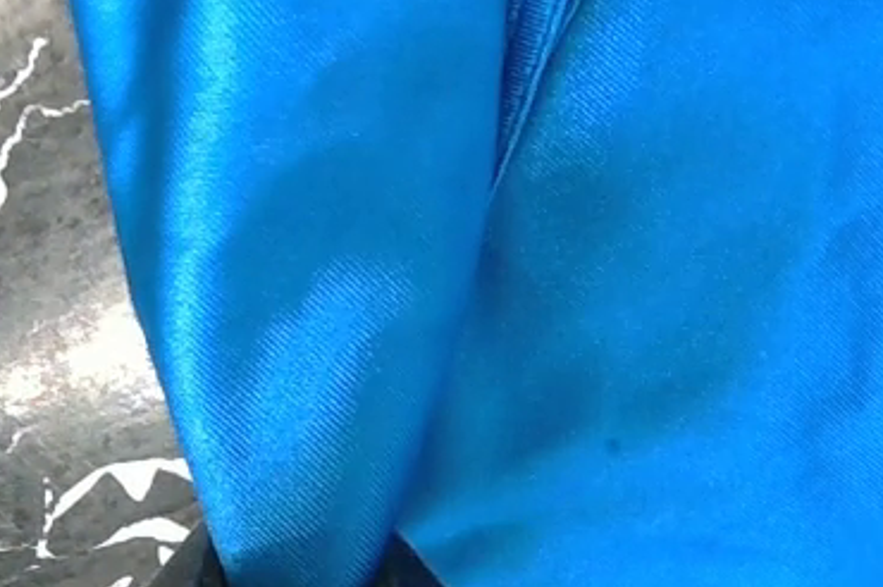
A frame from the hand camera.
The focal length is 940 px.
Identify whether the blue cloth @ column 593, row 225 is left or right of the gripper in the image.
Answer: Right
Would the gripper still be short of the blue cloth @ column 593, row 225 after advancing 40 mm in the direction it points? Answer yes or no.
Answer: No
